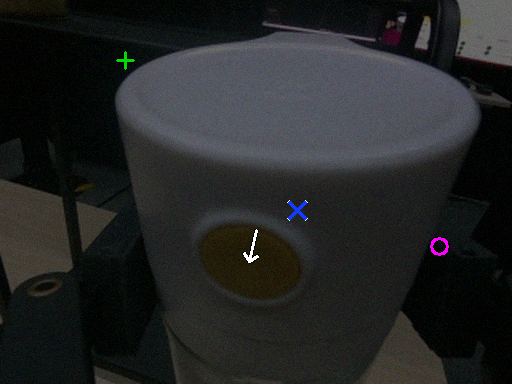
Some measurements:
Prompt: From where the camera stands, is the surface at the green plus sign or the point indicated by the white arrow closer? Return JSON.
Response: {"value": "point indicated by the white arrow"}

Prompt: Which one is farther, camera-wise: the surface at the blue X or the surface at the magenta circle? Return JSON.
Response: {"value": "surface at the magenta circle"}

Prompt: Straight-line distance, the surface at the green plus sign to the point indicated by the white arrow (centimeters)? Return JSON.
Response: {"value_cm": 16.6}

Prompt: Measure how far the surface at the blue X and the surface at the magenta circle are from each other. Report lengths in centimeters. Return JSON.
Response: {"value_cm": 4.2}

